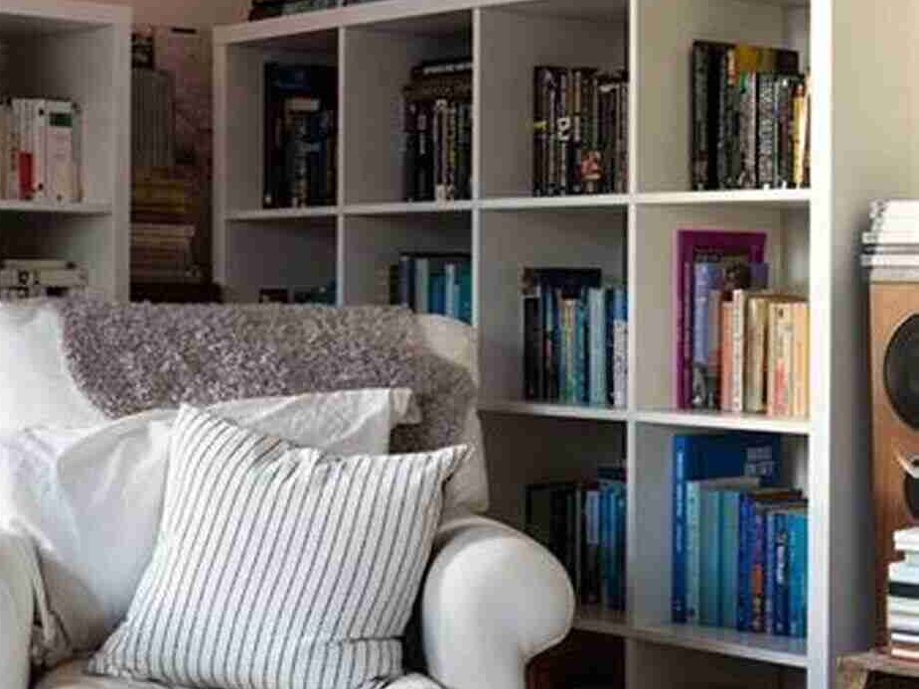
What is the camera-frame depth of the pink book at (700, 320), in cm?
384.4
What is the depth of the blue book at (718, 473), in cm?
387.3
